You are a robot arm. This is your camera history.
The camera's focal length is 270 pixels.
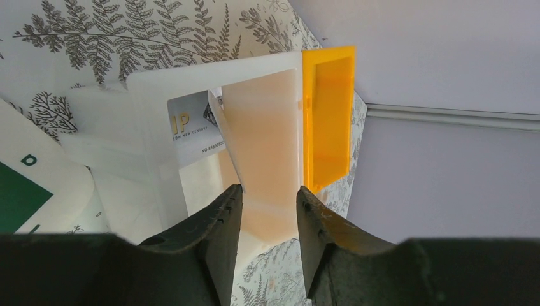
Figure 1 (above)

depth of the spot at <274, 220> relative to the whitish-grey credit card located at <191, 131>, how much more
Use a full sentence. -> The camera's distance to the spot at <274, 220> is greater than its distance to the whitish-grey credit card located at <191, 131> by 4.2cm.
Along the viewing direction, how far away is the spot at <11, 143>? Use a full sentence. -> The photo places the spot at <11, 143> at a depth of 12.0cm.
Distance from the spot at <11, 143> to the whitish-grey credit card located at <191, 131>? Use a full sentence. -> Between the whitish-grey credit card located at <191, 131> and the spot at <11, 143>, the distance is 9.1cm.
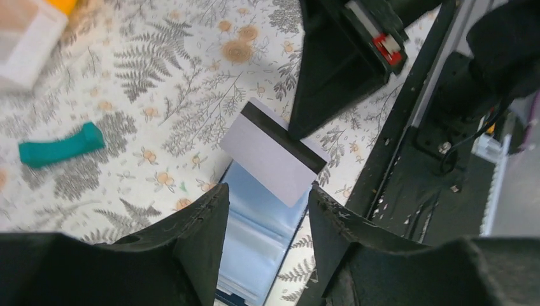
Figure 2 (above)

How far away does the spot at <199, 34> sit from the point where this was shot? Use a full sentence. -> The depth of the spot at <199, 34> is 41.2cm.
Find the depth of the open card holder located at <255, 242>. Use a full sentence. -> The distance from the camera to the open card holder located at <255, 242> is 28.3cm.
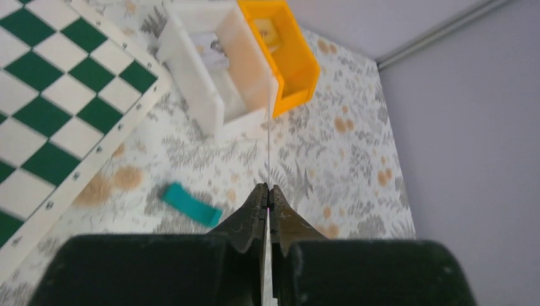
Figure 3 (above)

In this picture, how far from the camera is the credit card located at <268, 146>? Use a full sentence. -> The photo places the credit card located at <268, 146> at a depth of 46.6cm.
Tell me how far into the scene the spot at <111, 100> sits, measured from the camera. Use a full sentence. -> From where the picture was taken, the spot at <111, 100> is about 33.3cm away.
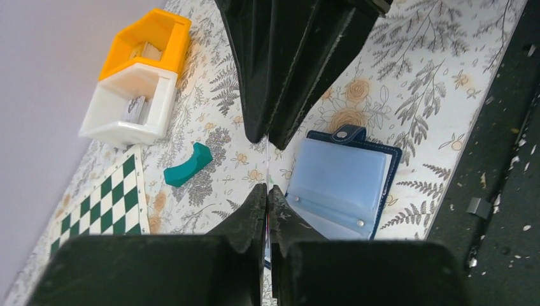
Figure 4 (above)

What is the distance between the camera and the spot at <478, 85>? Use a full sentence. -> In this image, the depth of the spot at <478, 85> is roughly 23.9cm.
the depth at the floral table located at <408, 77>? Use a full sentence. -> Measured from the camera, the floral table located at <408, 77> is 27.7cm away.
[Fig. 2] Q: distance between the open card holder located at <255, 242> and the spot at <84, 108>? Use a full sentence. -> In the real scene, the open card holder located at <255, 242> and the spot at <84, 108> are separated by 27.2cm, point to point.
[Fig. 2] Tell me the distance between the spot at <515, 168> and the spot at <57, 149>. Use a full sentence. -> Between the spot at <515, 168> and the spot at <57, 149>, the distance is 56.3cm.
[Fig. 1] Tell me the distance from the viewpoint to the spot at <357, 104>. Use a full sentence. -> From the lens, the spot at <357, 104> is about 61.5cm away.
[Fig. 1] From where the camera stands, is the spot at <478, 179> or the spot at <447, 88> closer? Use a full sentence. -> Comparing how far the spot at <478, 179> and the spot at <447, 88> are from the camera, the nearer is the spot at <447, 88>.
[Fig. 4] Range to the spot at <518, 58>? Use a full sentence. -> The spot at <518, 58> sits 23.3cm from the camera.
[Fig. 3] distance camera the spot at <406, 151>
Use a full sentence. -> The z-distance from the camera to the spot at <406, 151> is 77.4cm.
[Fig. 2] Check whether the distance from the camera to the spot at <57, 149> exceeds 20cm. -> yes
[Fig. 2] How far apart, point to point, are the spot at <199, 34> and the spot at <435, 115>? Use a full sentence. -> The spot at <199, 34> and the spot at <435, 115> are 35.9cm apart.
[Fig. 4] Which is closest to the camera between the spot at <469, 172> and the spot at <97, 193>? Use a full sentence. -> The spot at <469, 172> and the spot at <97, 193> differ in depth, and the closer of them is the spot at <469, 172>.
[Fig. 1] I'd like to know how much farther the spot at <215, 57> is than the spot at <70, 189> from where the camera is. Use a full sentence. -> The spot at <215, 57> is more remote from the camera than the spot at <70, 189> by 7.5cm.
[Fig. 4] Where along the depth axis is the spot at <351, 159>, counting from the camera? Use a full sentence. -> From the lens, the spot at <351, 159> is about 26.0cm away.
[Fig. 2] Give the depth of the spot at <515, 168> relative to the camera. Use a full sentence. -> The camera is separated from the spot at <515, 168> by 35.7cm.
